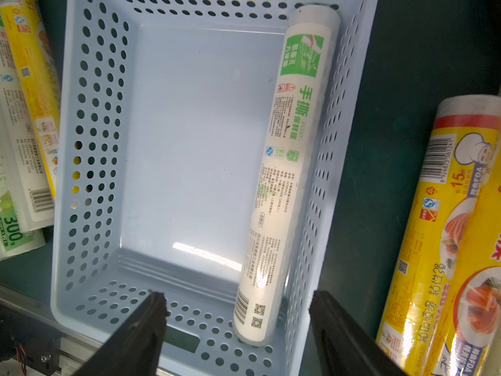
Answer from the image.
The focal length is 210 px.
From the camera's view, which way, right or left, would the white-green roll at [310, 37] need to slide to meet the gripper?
Left
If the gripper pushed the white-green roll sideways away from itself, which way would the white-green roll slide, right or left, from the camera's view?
Right
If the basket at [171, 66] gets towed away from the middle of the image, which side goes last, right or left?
Right
